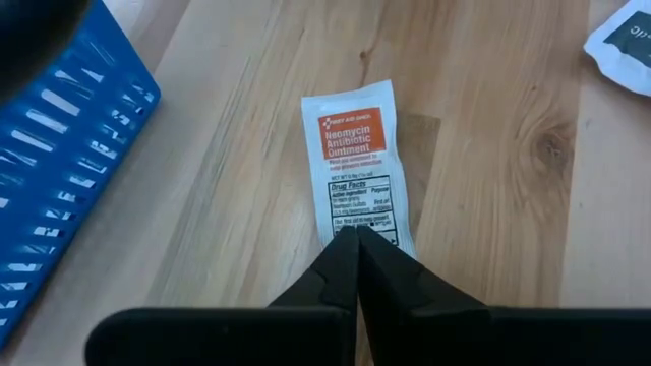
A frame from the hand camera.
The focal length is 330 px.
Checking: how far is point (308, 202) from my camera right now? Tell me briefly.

Approximately 11.9 centimeters.

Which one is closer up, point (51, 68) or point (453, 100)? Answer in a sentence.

It's point (51, 68).

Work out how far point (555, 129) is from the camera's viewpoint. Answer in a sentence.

It's roughly 11.0 centimeters from the lens.

